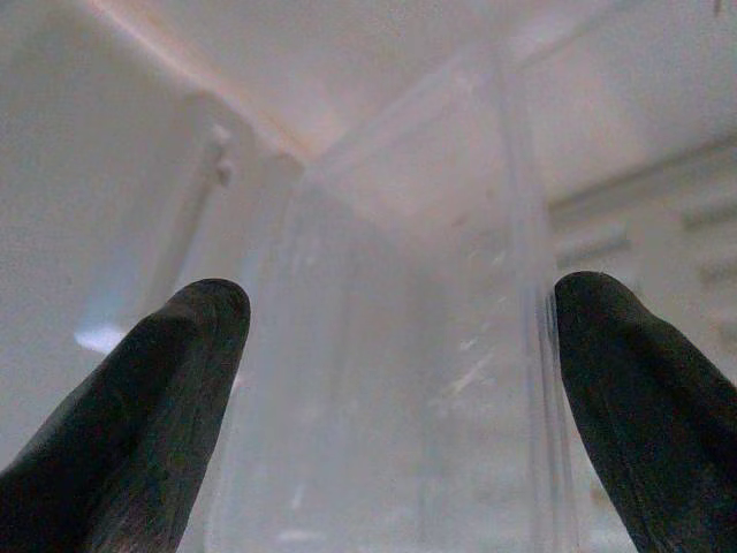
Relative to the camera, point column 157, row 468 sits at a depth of 6 cm.
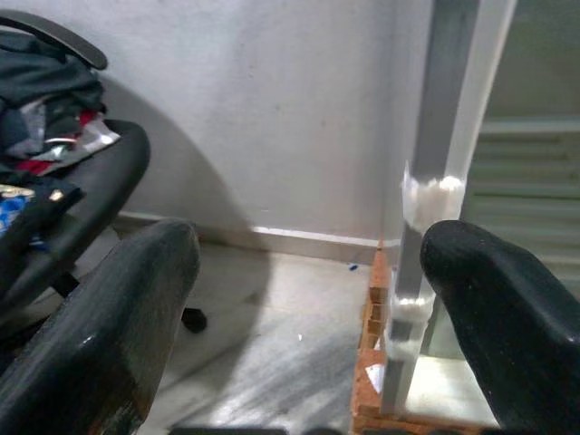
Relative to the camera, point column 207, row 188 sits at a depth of 92 cm.
